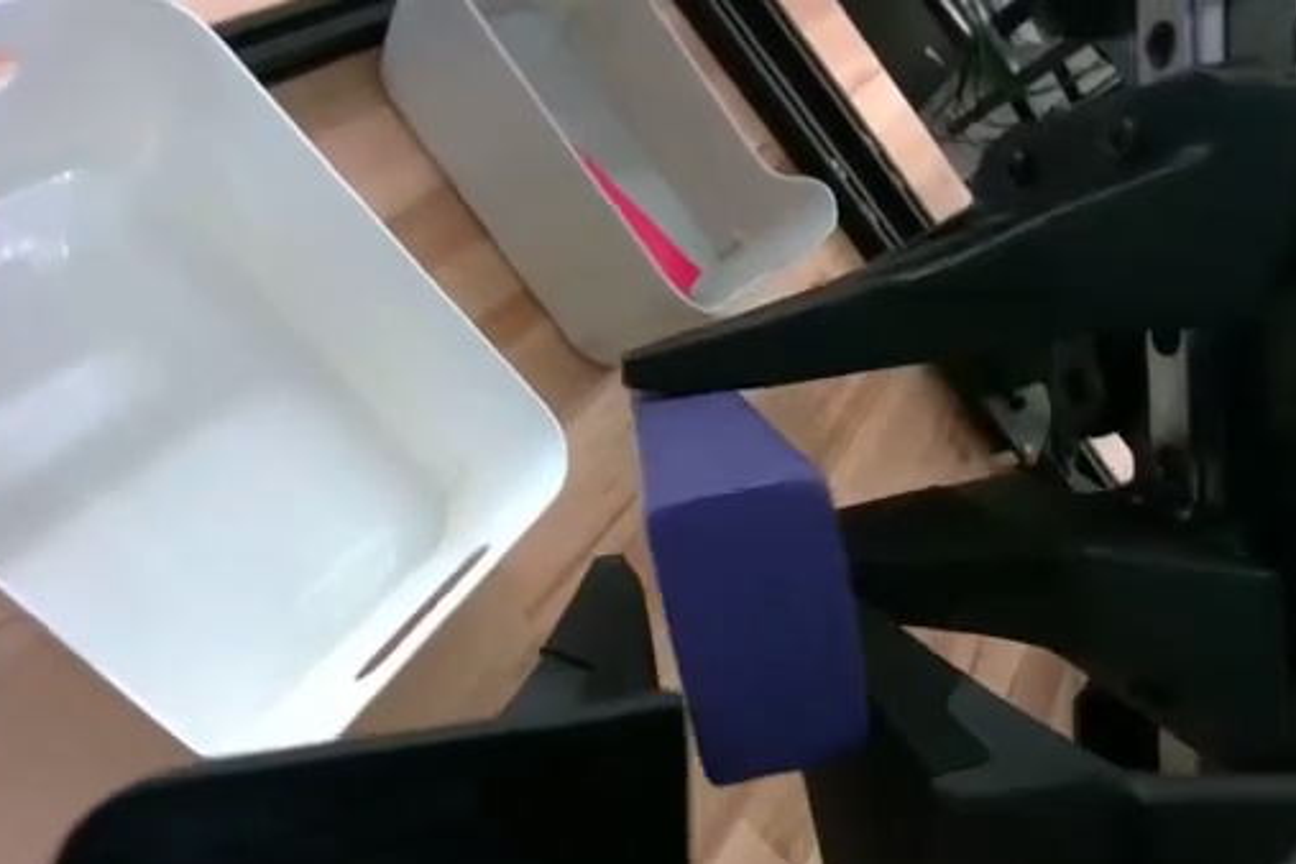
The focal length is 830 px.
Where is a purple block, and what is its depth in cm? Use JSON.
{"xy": [755, 614], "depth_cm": 7.6}
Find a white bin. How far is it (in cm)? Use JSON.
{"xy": [486, 446], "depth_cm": 30.7}
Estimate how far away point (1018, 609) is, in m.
0.142
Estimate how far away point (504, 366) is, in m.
0.275
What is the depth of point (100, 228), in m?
0.283
